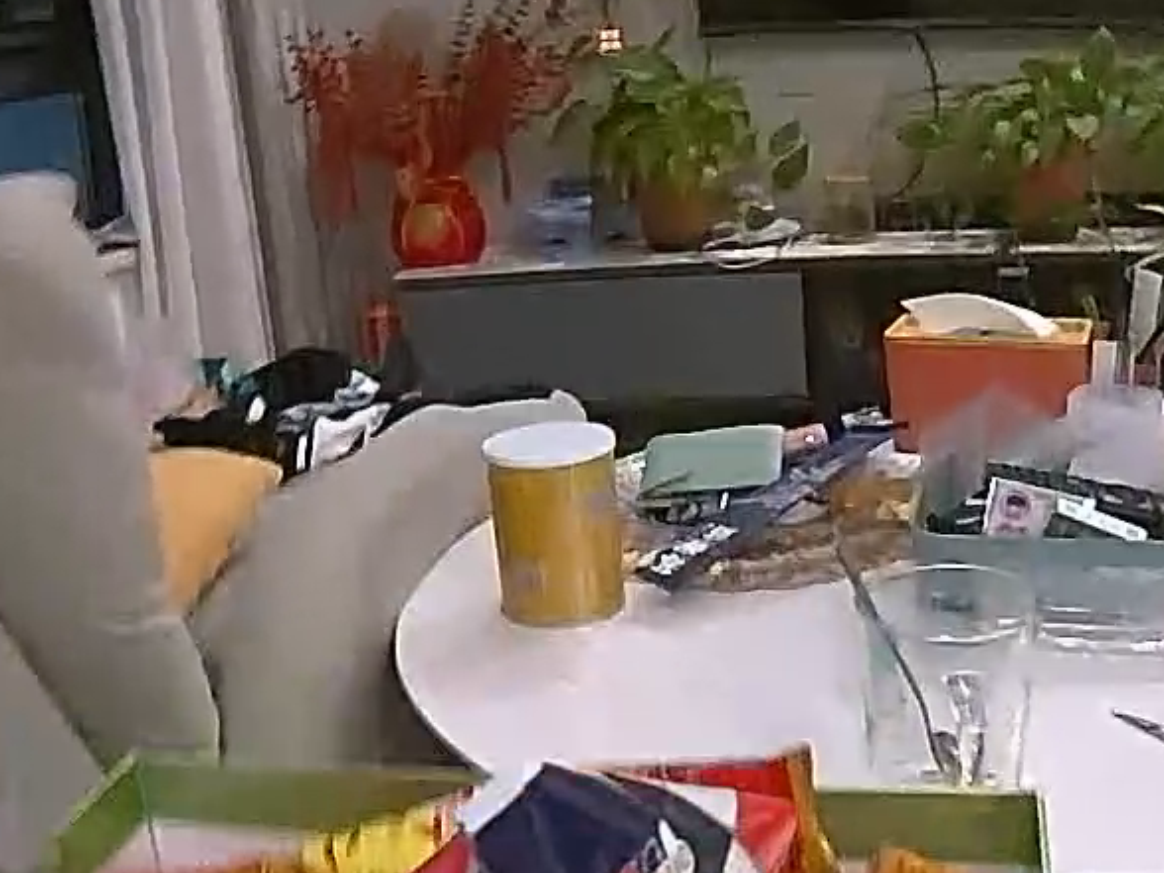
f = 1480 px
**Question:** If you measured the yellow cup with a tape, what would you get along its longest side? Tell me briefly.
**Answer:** Estimated 13.1 centimetres.

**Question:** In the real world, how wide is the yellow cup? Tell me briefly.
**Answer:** 8.0 centimetres, roughly.

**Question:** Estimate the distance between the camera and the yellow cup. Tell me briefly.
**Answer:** Roughly 91.1 centimetres from the viewpoint.

